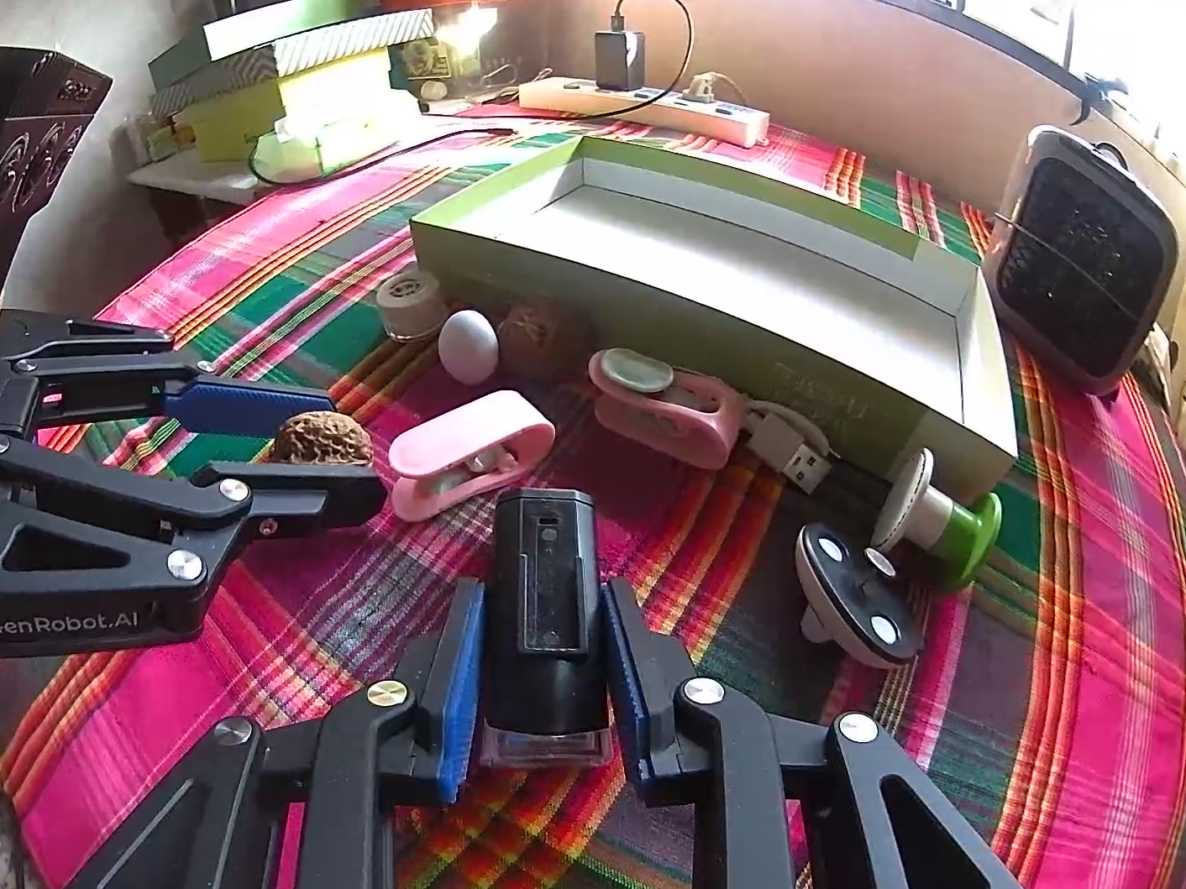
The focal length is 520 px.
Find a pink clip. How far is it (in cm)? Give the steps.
Location: (483, 444)
Endpoints: (448, 411), (484, 492)
Apparent size = sqrt((484 - 448)**2 + (492 - 411)**2) = 89 px
Real size ~ 2.5 cm
Distance = focal length * real size / apparent size = 520 * 2.5 / 89 = 14.6 cm
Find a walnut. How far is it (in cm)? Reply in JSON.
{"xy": [311, 436], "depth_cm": 13.7}
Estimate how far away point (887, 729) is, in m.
0.099
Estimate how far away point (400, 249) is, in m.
0.252
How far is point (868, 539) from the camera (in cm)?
13.3
